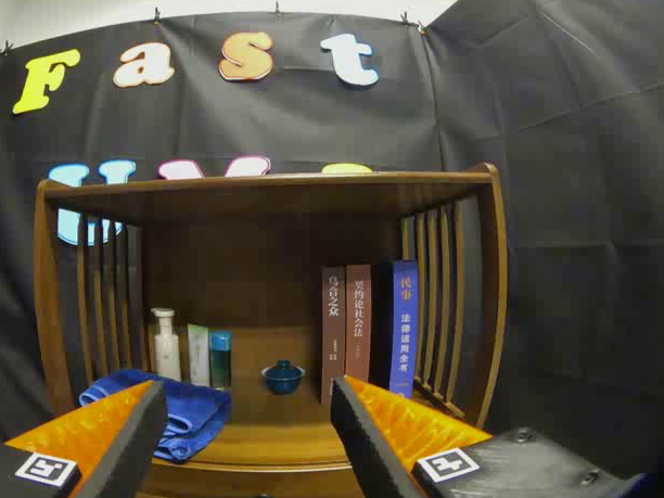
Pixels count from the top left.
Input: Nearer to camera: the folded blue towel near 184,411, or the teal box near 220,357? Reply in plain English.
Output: The folded blue towel.
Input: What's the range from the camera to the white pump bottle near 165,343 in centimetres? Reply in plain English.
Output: 54.9 cm.
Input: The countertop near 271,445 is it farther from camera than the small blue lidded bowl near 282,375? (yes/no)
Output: no
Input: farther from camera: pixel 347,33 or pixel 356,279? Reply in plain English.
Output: Pixel 347,33 sits farther back.
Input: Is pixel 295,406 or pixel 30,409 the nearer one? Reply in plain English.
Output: Pixel 295,406, I think.
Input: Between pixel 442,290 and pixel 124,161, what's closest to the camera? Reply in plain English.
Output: The nearer one is pixel 442,290.
